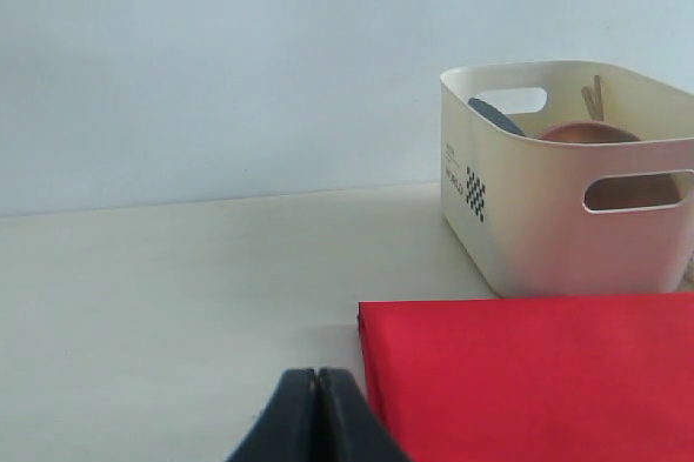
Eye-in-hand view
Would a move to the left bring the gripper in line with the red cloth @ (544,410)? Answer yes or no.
No.
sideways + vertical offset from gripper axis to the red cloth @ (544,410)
Right 13.7 cm, down 14.0 cm.
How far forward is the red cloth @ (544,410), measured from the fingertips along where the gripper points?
19.8 cm.
